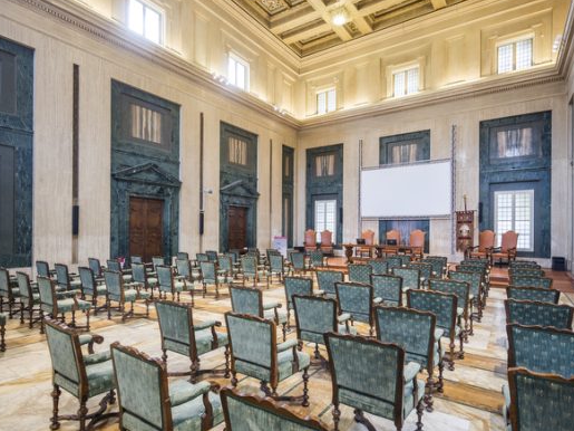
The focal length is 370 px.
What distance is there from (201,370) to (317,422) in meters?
2.86

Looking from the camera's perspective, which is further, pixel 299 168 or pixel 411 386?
pixel 299 168

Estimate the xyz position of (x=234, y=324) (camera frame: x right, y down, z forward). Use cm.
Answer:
(-43, 89, 297)

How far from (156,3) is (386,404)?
44.7 ft

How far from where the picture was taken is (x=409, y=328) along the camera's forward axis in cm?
293

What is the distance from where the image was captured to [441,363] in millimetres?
3196

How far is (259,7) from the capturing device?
15216 mm

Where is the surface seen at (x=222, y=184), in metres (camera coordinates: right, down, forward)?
(-2.51, -1.17, 14.32)

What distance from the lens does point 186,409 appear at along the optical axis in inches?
86.0

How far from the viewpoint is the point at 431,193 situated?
48.9ft

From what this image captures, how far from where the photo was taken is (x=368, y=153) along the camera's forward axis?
16.8m

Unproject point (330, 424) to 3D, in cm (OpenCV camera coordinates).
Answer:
(34, 161, 276)

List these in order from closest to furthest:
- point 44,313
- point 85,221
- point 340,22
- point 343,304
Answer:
point 343,304
point 44,313
point 85,221
point 340,22

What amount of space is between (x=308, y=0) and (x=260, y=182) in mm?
7251

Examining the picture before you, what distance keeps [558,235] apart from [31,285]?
1498 centimetres

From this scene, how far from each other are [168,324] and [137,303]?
4.39m

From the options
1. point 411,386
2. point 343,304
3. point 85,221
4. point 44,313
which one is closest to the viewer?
point 411,386

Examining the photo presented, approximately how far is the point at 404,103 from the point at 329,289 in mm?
11972

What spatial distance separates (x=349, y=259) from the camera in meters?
12.7

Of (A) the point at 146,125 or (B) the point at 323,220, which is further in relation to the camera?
(B) the point at 323,220

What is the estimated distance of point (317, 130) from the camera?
60.1 ft

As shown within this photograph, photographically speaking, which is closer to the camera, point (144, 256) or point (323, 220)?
point (144, 256)

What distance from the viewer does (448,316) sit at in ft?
12.3
